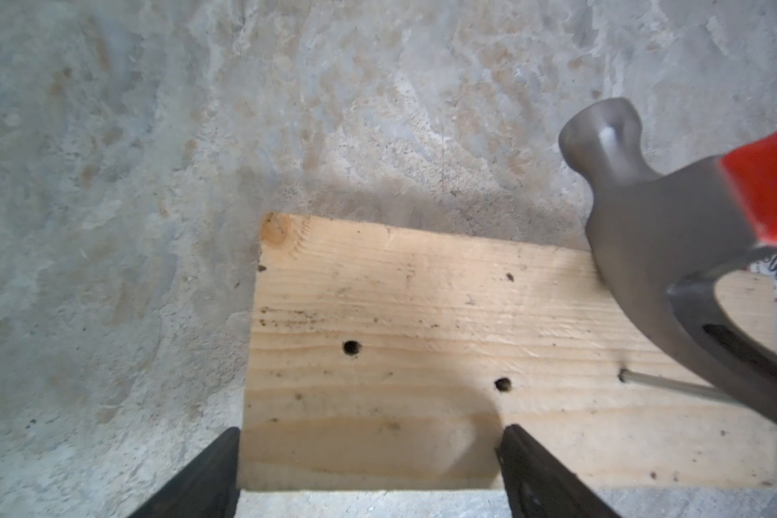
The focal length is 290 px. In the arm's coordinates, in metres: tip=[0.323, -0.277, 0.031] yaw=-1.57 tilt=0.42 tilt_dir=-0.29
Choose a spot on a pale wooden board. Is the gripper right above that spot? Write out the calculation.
Pale wooden board: pixel (419, 313)
Going straight down, the gripper lands at: (373, 435)
Gap right in the image ≈ 0.015 m
Gap up in the image ≈ 0.038 m
Image right, in the arm's axes = (cos(yaw), sin(yaw)) = (cos(-1.57), sin(-1.57)) = (0.001, -1.000)
Image up, in the arm's axes = (-sin(yaw), cos(yaw)) = (1.000, 0.001)
Move = gap right × image right + gap up × image up = 0.015 × (0.001, -1.000) + 0.038 × (1.000, 0.001) = (0.038, -0.015) m
Target = tip + move = (0.323, -0.277) + (0.038, -0.015) = (0.361, -0.292) m
Distance to move = √(0.038² + (-0.015)²) = 0.041 m
Lined up (within 0.02 m)? 0.041 ≥ 0.02, so no
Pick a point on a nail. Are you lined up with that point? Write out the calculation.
Nail: pixel (672, 386)
Going straight down, the gripper lands at: (373, 435)
Gap right in the image ≈ 0.105 m
Gap up in the image ≈ 0.013 m
Image right, in the arm's axes = (cos(yaw), sin(yaw)) = (cos(-1.57), sin(-1.57)) = (0.001, -1.000)
Image up, in the arm's axes = (-sin(yaw), cos(yaw)) = (1.000, 0.001)
Move = gap right × image right + gap up × image up = 0.105 × (0.001, -1.000) + 0.013 × (1.000, 0.001) = (0.013, -0.105) m
Target = tip + move = (0.323, -0.277) + (0.013, -0.105) = (0.336, -0.382) m
Distance to move = √(0.013² + (-0.105)²) = 0.106 m
Lined up (within 0.02 m)? 0.106 ≥ 0.02, so no
